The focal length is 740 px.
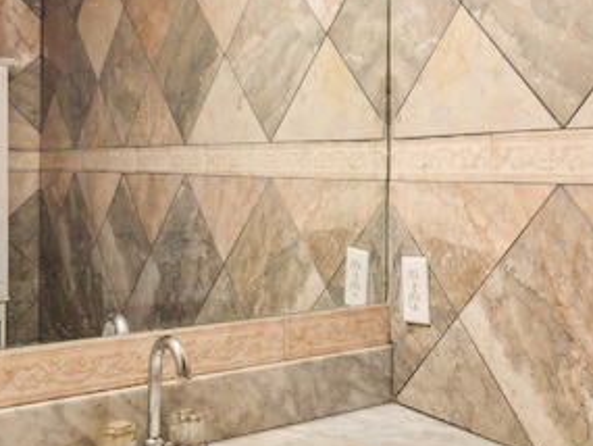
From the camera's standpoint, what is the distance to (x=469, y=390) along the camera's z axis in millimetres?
1297

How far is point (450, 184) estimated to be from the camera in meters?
1.33

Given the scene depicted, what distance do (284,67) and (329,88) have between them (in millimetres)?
98

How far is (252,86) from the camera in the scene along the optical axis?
1408 millimetres

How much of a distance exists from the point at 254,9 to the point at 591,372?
872mm

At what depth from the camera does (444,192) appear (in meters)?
1.34

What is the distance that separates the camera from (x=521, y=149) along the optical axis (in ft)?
3.82

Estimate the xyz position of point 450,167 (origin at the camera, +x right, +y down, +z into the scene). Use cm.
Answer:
(28, -10, 132)

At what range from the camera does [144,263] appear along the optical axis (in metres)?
1.28

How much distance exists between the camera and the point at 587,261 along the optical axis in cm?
106

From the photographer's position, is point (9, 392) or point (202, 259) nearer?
point (9, 392)

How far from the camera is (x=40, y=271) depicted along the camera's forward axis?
1.17 meters

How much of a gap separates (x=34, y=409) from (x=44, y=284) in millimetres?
179

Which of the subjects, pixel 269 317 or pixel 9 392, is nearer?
pixel 9 392

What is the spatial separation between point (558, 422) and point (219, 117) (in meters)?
0.78

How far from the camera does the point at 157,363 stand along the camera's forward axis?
118 centimetres

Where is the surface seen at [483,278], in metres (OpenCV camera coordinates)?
(0.32, 0.09, 1.26)

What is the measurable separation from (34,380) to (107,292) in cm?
17

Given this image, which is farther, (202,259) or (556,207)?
(202,259)

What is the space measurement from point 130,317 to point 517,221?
25.5 inches

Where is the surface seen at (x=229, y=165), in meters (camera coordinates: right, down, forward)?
(-0.12, -0.11, 1.39)
